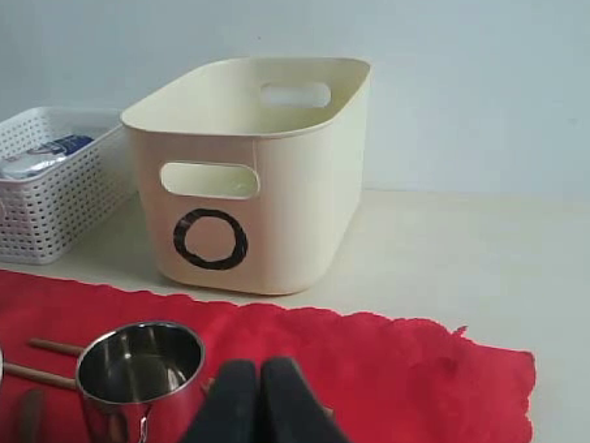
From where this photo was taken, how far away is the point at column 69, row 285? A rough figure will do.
55 centimetres
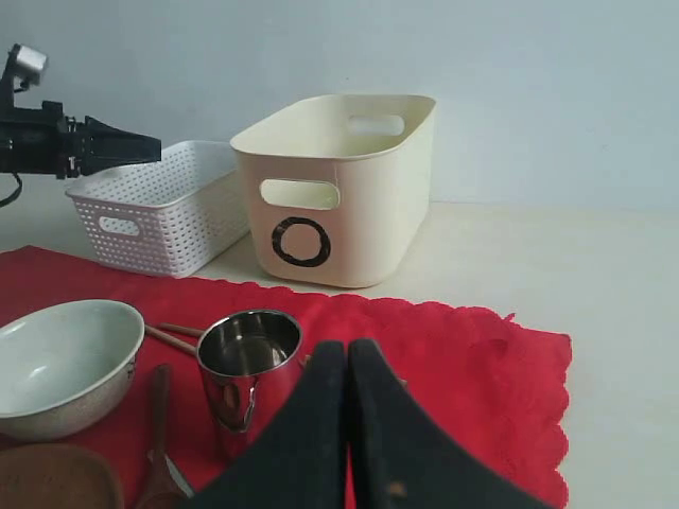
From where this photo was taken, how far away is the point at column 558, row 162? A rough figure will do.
66 centimetres
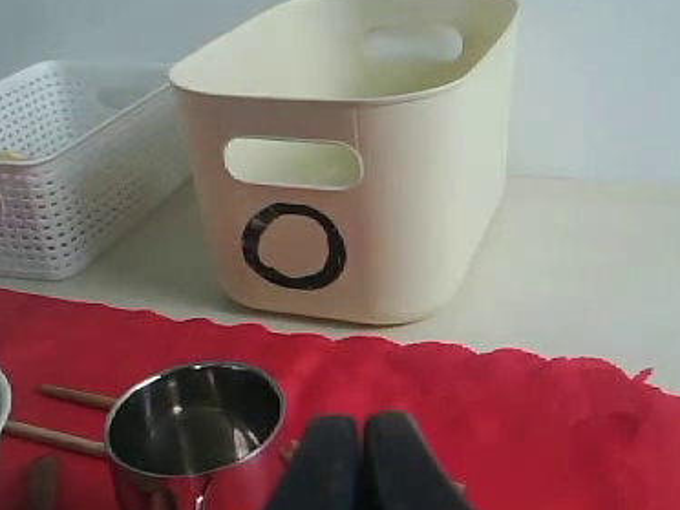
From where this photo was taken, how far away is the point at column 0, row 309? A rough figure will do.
58 centimetres
